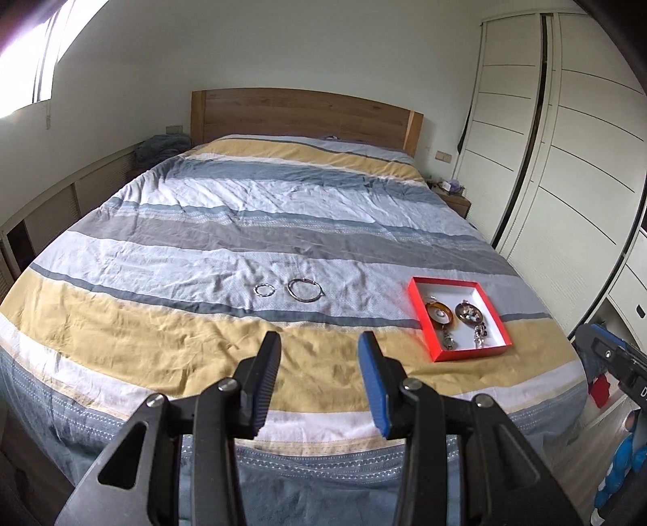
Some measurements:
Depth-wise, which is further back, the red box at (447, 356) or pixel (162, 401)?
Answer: I think the red box at (447, 356).
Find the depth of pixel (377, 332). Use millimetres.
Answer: Estimated at 445 millimetres.
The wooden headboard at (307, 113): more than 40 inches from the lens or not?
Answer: yes
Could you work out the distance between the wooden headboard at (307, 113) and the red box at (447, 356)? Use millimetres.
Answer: ~1852 millimetres
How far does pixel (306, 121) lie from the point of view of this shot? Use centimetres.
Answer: Around 164.4 centimetres.
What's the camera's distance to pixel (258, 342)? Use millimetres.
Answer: Maybe 387 millimetres.
